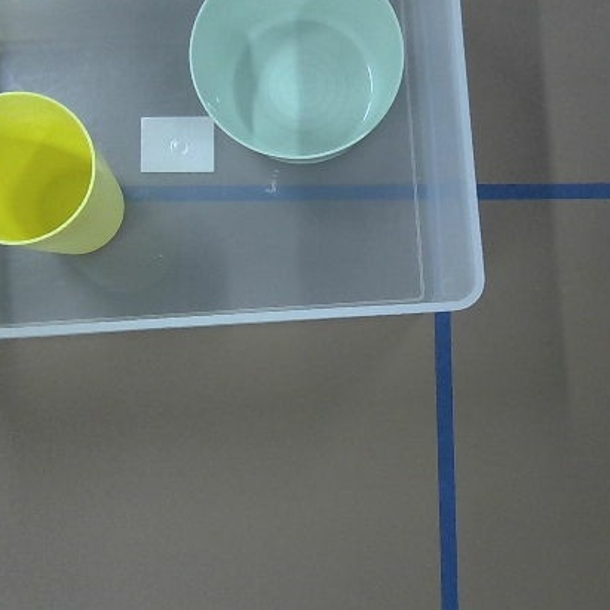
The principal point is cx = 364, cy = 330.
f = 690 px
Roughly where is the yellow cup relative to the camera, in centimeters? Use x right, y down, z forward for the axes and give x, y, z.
(-19.7, -8.7, 40.2)

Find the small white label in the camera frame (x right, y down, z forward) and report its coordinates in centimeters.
(-11.5, -11.4, 42.4)

